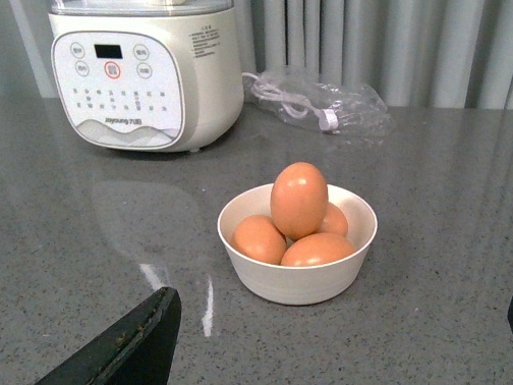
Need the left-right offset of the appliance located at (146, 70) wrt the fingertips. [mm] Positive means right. -181
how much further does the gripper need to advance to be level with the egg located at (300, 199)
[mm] 173
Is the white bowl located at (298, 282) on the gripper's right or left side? left
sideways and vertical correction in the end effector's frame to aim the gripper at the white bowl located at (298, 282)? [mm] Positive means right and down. [-12, 107]
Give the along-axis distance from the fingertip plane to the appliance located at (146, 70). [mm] 377
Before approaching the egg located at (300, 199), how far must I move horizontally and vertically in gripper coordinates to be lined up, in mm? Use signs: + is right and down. [-11, 67]
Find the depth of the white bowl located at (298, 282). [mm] 267
